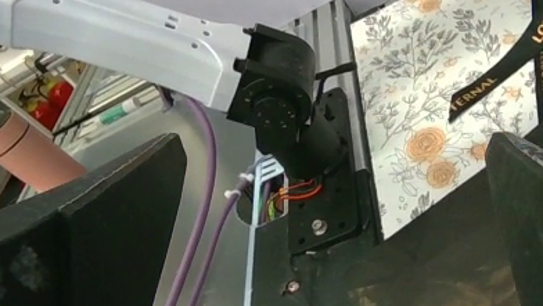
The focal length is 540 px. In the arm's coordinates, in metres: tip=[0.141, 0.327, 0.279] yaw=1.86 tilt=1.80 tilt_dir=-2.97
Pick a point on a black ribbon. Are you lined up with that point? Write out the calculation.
Black ribbon: pixel (536, 45)
Where the gripper would land, going straight down: below the picture
Error right in the picture: about 0.089 m
Error up in the picture: about 0.327 m
Picture right, in the arm's axes = (cos(yaw), sin(yaw)) = (cos(1.86), sin(1.86)) = (-0.285, 0.958)
Picture up, in the arm's axes = (-sin(yaw), cos(yaw)) = (-0.958, -0.285)
Move = error right * picture right + error up * picture up = 0.089 * (-0.285, 0.958) + 0.327 * (-0.958, -0.285) = (-0.339, -0.008) m
Goal = tip + move = (0.141, 0.327) + (-0.339, -0.008) = (-0.198, 0.319) m
Length of the move = sqrt((-0.339)^2 + (-0.008)^2) = 0.339 m
Lined up (within 0.02 m)? 0.339 >= 0.02, so no
